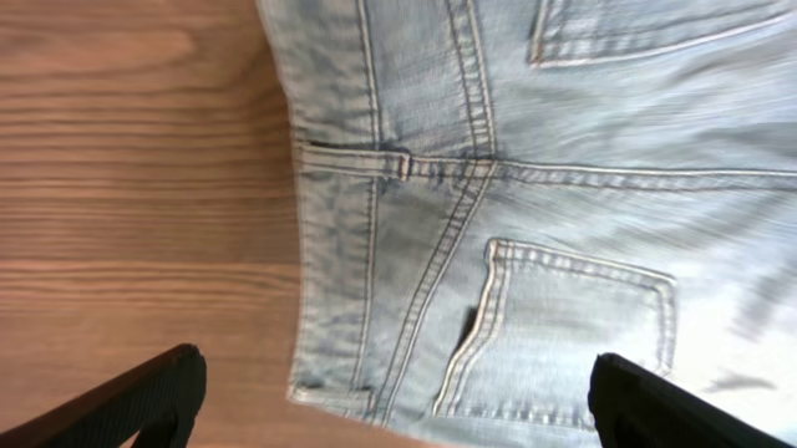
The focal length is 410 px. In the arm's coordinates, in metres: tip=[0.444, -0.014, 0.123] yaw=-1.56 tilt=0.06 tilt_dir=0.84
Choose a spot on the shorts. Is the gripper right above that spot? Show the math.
Shorts: at (523, 187)
Spot straight below the gripper: (409, 191)
Offset right in the image ≈ 0.059 m
Offset up in the image ≈ 0.003 m
Image right, in the arm's axes = (cos(yaw), sin(yaw)) = (cos(-1.56), sin(-1.56)) = (0.011, -1.000)
Image up, in the arm's axes = (-sin(yaw), cos(yaw)) = (1.000, 0.011)
Move = offset right × image right + offset up × image up = 0.059 × (0.011, -1.000) + 0.003 × (1.000, 0.011) = (0.004, -0.059) m
Goal = tip + move = (0.444, -0.014) + (0.004, -0.059) = (0.448, -0.073) m
Distance to move = √(0.004² + (-0.059)²) = 0.059 m
Lined up (within 0.02 m)? 0.059 ≥ 0.02, so no
